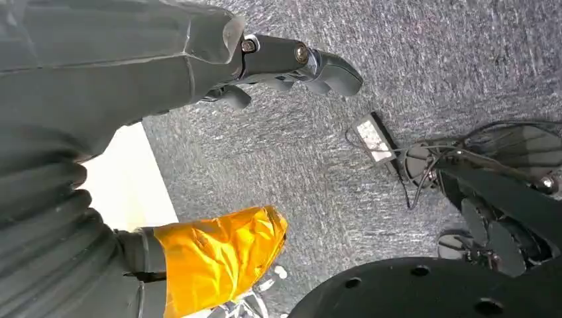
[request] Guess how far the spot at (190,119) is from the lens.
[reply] ~1053 mm.
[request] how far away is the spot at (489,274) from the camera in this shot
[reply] ~113 mm.
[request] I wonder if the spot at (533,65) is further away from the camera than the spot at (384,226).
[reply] No.
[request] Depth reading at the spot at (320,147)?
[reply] ~747 mm.
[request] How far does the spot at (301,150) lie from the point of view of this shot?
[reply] ~787 mm.
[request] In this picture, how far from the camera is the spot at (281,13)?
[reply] ~703 mm.
